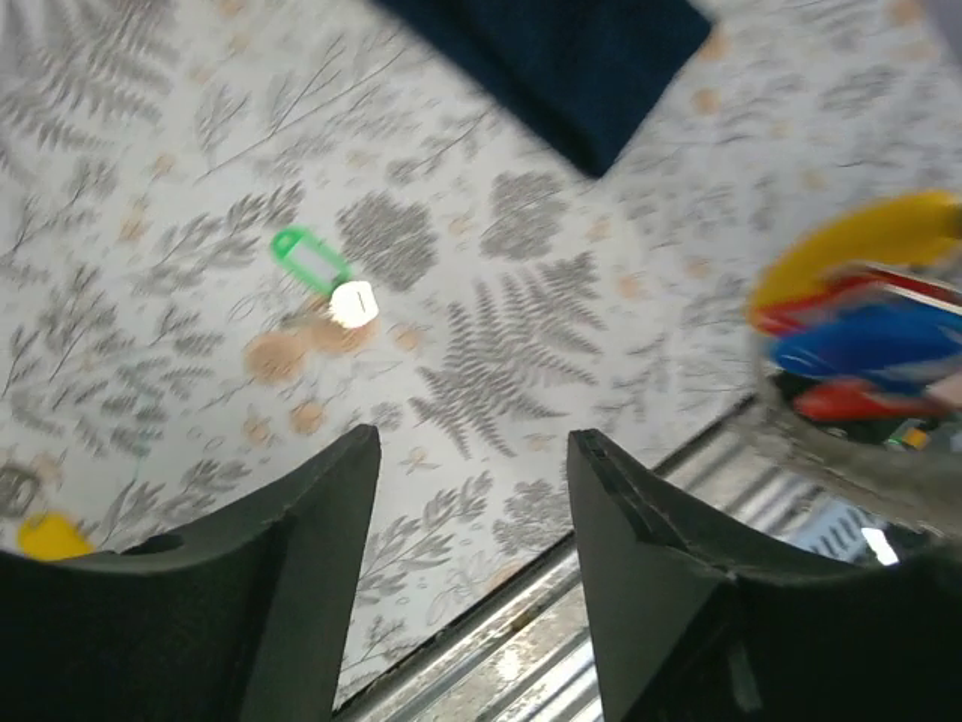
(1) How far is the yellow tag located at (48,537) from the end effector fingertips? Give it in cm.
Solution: Around 25.1 cm to the yellow tag located at (48,537).
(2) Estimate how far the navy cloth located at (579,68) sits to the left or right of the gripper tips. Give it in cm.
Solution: I'd say 6.5 cm right.
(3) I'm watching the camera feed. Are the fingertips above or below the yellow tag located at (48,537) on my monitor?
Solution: In the picture, the fingertips are above the yellow tag located at (48,537).
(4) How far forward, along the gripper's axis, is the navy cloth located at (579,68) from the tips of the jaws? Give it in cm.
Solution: Roughly 30.3 cm ahead of the tips.
